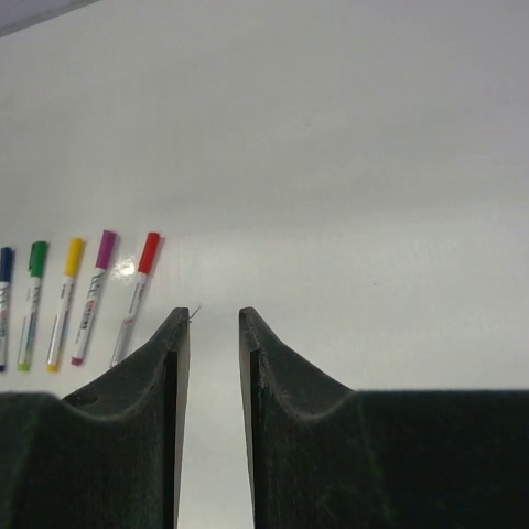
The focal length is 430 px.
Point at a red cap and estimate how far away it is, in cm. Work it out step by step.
Location: (154, 237)
Opposite edges: (143, 273), (155, 233)
Size in the image = √((155 - 143)² + (273 - 233)²) = 42 px
Physical size ≈ 4.1 cm
Depth = focal length × physical size / size in the image = 430 × 4.1 / 42 = 42.0 cm
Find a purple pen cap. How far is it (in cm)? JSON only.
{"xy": [107, 237], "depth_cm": 44.8}
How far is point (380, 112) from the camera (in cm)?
38.3
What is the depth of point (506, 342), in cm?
30.8
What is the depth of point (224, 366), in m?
0.379
